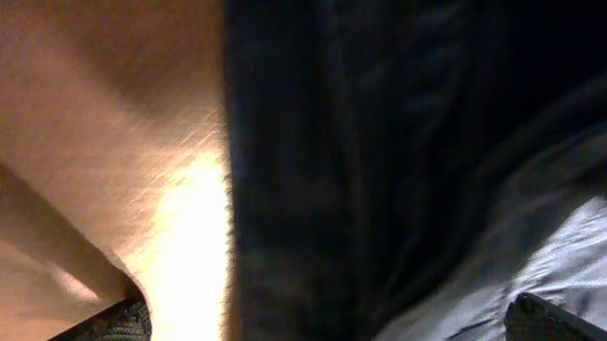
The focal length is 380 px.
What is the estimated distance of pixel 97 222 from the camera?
0.278 ft

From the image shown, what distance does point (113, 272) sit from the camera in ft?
0.300

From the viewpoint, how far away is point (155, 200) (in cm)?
8.7

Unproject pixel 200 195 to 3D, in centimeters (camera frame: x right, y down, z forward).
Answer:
(-2.4, 0.6, 9.0)

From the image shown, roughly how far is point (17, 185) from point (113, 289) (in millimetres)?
33

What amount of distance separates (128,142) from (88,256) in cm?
3.0

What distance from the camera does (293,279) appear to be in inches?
4.43

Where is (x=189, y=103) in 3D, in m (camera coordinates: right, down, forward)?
(-0.024, -0.014, 0.080)

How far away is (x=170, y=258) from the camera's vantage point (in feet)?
0.312

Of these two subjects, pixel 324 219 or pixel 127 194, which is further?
pixel 324 219

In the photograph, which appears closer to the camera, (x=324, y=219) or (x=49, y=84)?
(x=49, y=84)

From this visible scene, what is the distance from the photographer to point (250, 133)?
8.8cm

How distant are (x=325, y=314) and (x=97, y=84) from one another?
0.305 feet

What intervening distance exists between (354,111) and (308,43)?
2.2 cm

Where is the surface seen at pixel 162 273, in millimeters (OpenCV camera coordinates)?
(-35, 26, 96)

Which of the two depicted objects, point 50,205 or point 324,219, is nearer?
point 50,205

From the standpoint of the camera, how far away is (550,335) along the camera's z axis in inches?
2.87

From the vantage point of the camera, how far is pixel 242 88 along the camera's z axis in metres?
0.083

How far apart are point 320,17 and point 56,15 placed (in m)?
0.049

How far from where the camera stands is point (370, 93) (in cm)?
9.6
